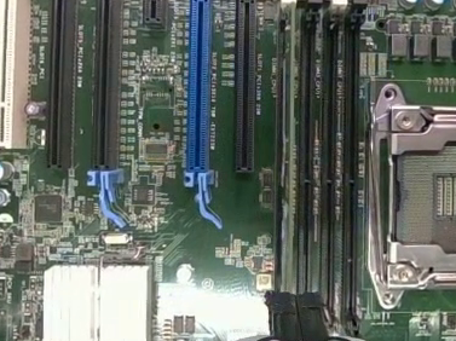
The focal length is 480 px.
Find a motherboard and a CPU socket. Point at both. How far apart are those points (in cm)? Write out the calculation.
Motherboard: at (240, 94), depth ≈ 21.6 cm
CPU socket: at (451, 217), depth ≈ 21.9 cm
Difference in the image plane ≈ 11.2 cm
Depth difference = 21.9 − 21.6 = 0.3 cm
Straight-line distance = √(difference in the image plane² + depth difference²) = √(11.2² + 0.3²) = 11.2 cm
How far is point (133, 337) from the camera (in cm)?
20.5
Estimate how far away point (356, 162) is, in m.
0.218
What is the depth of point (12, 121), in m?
0.200
